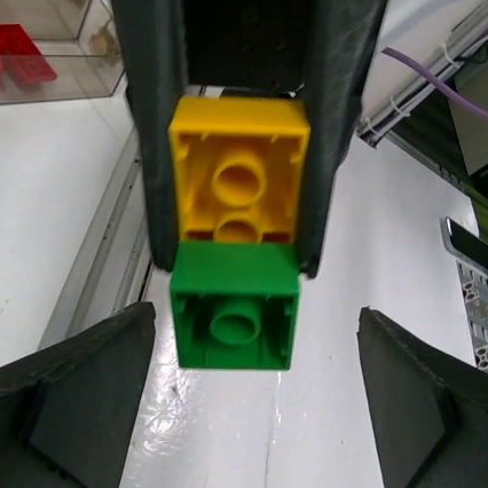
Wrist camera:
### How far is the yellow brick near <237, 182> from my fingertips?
~5.2 cm.

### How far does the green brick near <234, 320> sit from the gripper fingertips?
~2.4 cm.

